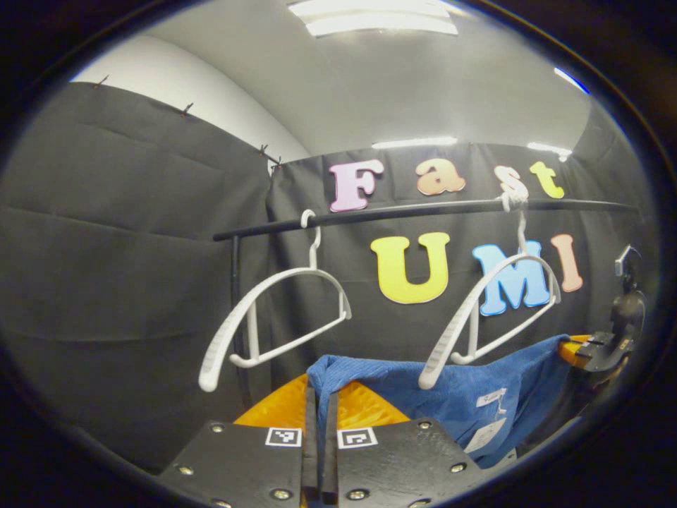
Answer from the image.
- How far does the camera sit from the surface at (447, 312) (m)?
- Depth: 0.733 metres.
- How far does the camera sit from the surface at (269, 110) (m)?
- Depth: 1.923 metres.
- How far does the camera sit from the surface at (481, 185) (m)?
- Depth: 0.900 metres.
